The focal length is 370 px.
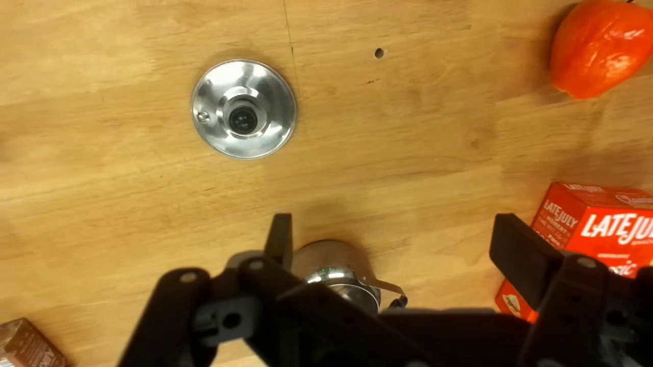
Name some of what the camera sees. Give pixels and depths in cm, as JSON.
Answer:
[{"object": "kettle", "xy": [329, 259], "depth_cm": 40.4}]

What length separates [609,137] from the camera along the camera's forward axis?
0.43 meters

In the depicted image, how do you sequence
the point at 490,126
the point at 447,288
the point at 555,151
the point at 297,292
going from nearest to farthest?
the point at 297,292
the point at 490,126
the point at 555,151
the point at 447,288

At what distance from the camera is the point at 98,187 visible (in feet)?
1.21

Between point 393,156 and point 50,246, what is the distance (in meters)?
0.37

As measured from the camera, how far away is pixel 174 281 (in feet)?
0.34

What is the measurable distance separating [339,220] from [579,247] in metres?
0.28

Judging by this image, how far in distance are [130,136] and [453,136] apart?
0.32 metres

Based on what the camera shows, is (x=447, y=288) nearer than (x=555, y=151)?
No

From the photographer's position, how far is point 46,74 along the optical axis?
313mm

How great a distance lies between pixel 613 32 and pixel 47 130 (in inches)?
19.28

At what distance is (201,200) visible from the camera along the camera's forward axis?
39.1cm

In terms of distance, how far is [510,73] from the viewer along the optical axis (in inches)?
14.83

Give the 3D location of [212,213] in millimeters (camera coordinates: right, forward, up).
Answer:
(-123, 401, -30)

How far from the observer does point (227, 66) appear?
0.32m

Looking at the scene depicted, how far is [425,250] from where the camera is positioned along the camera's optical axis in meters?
0.47

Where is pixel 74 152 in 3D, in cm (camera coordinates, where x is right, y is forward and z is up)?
(-23.5, 34.7, 3.1)

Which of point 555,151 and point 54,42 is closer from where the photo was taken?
point 54,42
